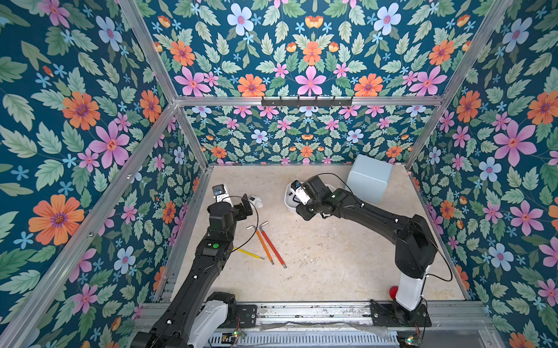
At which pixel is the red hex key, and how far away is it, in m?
(261, 226), 0.977 m
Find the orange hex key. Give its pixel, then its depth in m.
(263, 243), 0.927 m
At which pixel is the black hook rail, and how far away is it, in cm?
(281, 103), 94.0 cm
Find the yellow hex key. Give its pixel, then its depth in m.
(249, 254), 0.898 m
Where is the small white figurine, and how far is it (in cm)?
(257, 202), 101.8 cm
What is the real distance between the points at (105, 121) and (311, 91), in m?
0.738
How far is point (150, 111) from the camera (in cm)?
82.9
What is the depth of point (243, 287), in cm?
82.2
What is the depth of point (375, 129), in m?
1.093
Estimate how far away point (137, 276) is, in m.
0.766
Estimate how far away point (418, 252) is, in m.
0.488
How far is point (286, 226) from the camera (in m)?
0.986
